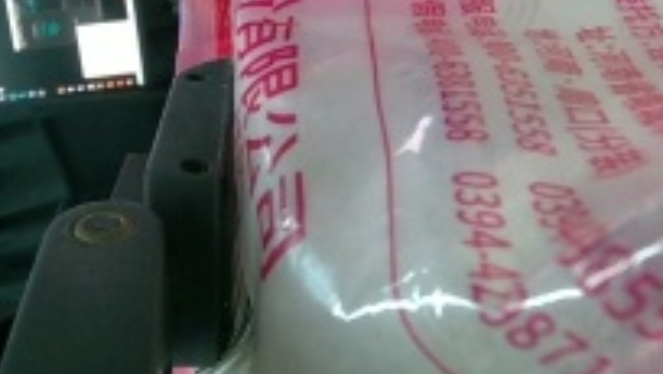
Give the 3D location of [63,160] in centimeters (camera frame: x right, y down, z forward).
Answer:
(-91.3, -8.8, 233.9)

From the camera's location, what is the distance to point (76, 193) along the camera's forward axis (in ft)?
7.804

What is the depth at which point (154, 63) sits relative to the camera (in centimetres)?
217.6

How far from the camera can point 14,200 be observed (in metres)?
2.572

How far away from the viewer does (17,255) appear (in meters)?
2.630

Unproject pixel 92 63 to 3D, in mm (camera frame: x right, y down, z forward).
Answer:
(-748, -386, 2133)

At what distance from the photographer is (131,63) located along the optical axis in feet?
7.050

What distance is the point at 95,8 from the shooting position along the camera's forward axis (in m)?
2.091

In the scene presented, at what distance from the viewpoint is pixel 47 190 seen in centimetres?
257.7

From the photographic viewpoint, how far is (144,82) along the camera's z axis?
2.176 metres

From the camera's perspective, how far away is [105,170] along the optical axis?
2316 millimetres
